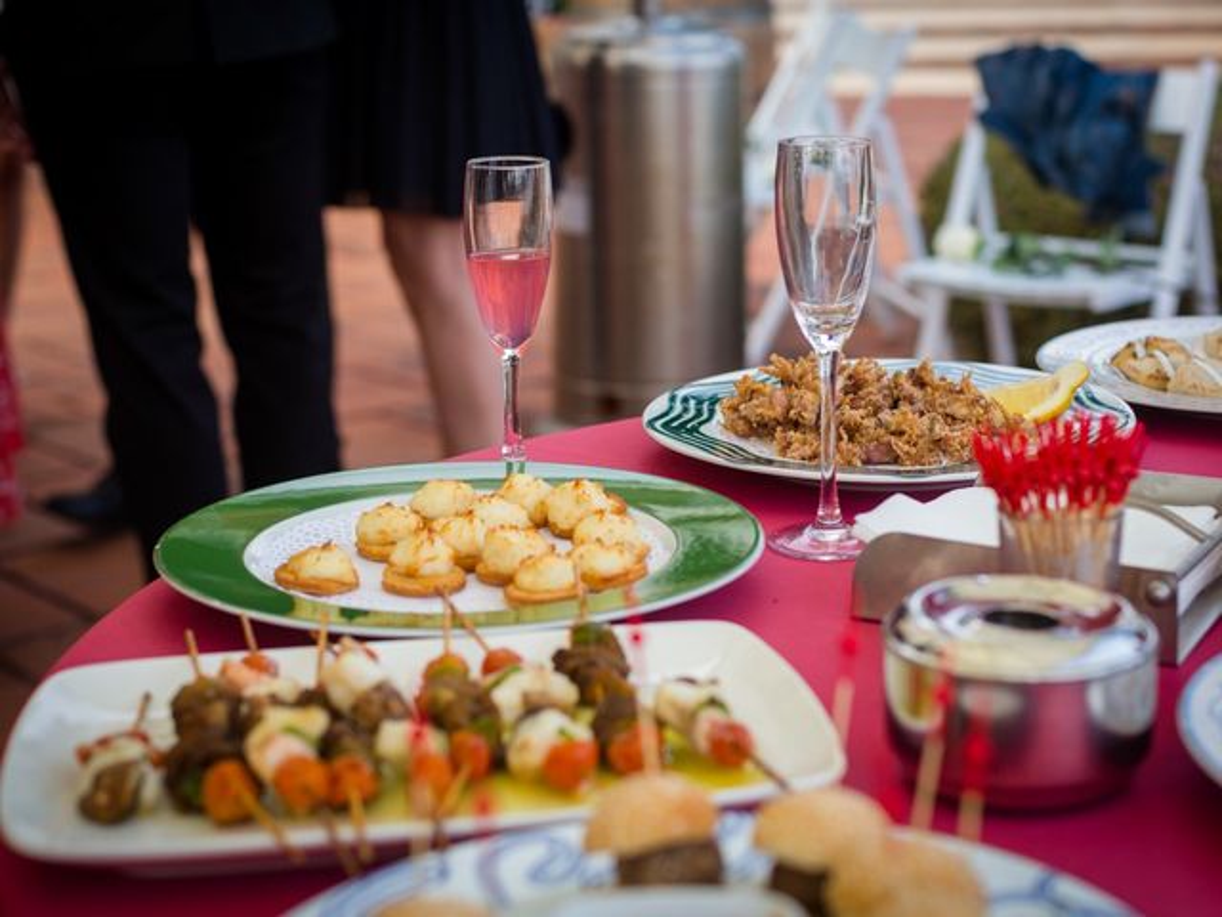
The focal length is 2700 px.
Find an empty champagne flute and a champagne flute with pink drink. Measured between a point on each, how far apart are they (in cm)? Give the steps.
Empty champagne flute: pixel (825, 295), depth: about 146.3 cm
Champagne flute with pink drink: pixel (508, 264), depth: about 155.2 cm
Gap in the image plane: about 17.7 cm
Depth gap = 155.2 - 146.3 = 8.9 cm
Distance = sqrt(gap in the image plane^2 + depth gap^2) = sqrt(17.7^2 + 8.9^2) = 19.8 cm
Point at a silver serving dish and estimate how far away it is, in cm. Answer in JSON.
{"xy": [1022, 684], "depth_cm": 111.3}
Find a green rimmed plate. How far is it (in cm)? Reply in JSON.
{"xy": [331, 509], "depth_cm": 153.7}
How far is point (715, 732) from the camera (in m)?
1.161
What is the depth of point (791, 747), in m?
1.179
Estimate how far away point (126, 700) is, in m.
1.252
